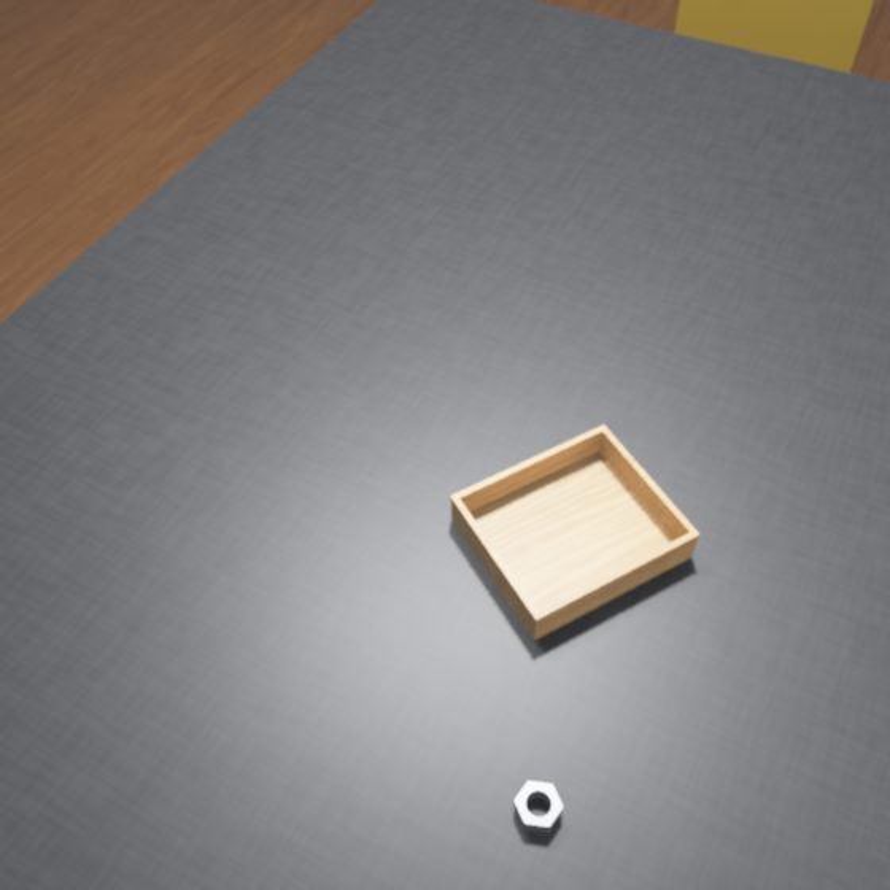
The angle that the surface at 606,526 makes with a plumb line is 90 degrees.
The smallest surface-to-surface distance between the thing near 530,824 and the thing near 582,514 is 129 millimetres.
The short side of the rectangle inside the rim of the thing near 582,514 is 137 millimetres.
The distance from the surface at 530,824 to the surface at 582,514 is 298 millimetres.
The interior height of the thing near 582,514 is 32 millimetres.
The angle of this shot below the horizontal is 51 degrees.
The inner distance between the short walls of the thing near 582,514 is 162 millimetres.
